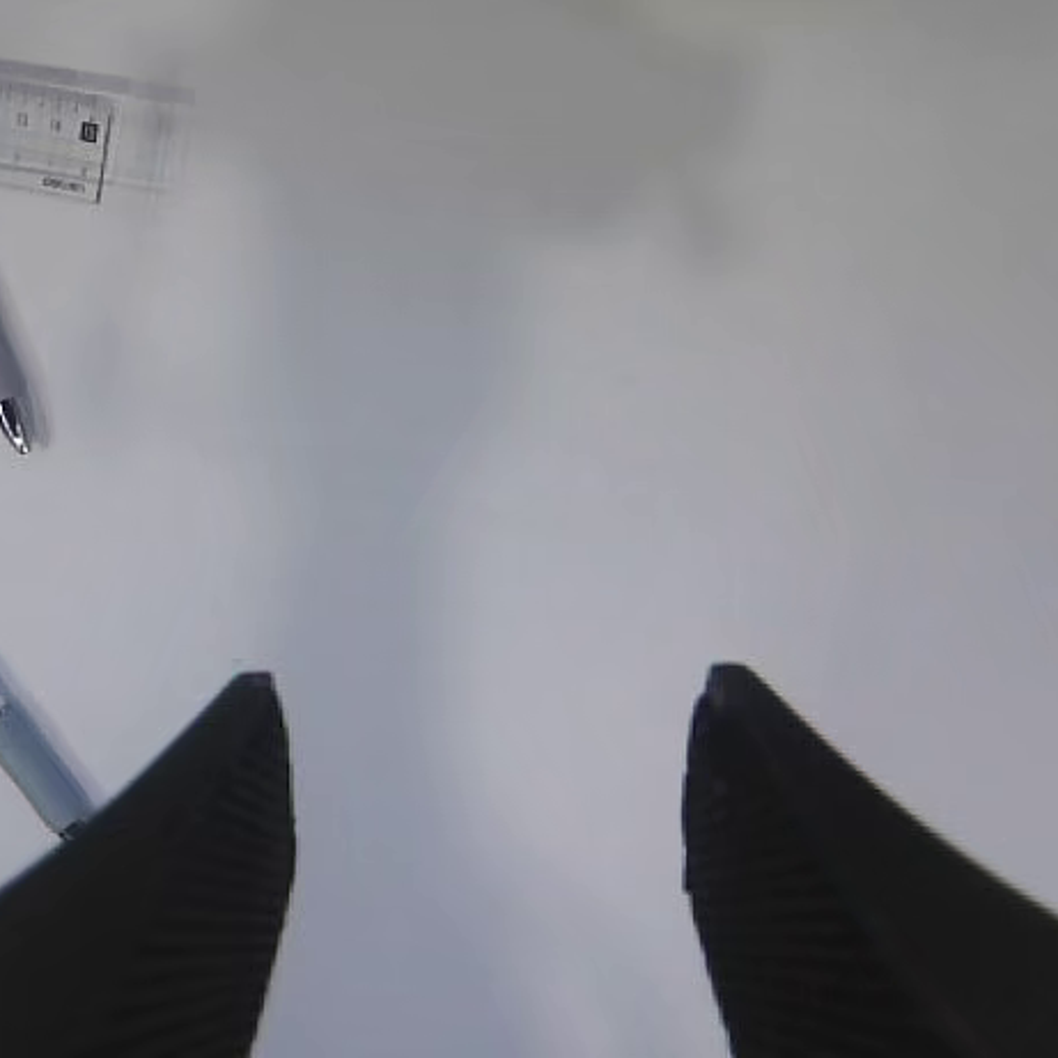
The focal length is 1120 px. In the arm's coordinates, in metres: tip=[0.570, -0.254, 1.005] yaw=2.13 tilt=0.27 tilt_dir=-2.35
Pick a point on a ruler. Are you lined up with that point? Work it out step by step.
Ruler: pixel (47, 129)
Going straight down, the gripper lands at: (513, 431)
Offset right in the image: about -0.128 m
Offset up in the image: about 0.085 m
Image right, in the arm's axes = (cos(yaw), sin(yaw)) = (cos(2.13), sin(2.13)) = (-0.531, 0.848)
Image up, in the arm's axes = (-sin(yaw), cos(yaw)) = (-0.848, -0.531)
Move = offset right * image right + offset up * image up = -0.128 * (-0.531, 0.848) + 0.085 * (-0.848, -0.531) = (-0.004, -0.154) m
Goal = tip + move = (0.570, -0.254) + (-0.004, -0.154) = (0.566, -0.408) m
Distance to move = sqrt((-0.004)^2 + (-0.154)^2) = 0.154 m
Lined up (within 0.02 m)? 0.154 >= 0.02, so no
